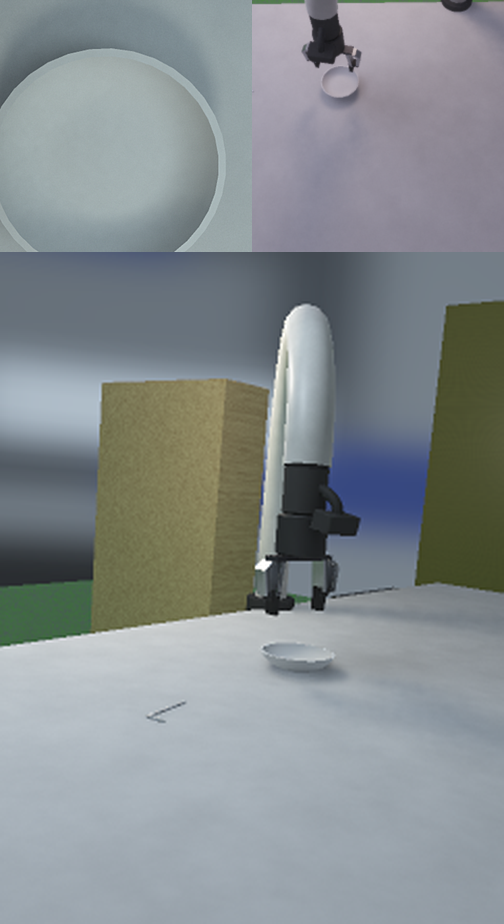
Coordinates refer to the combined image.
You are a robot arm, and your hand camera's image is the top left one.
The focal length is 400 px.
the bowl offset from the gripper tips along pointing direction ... 6.9 cm.
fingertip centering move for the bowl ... Left 0.8 cm, up 0.4 cm.
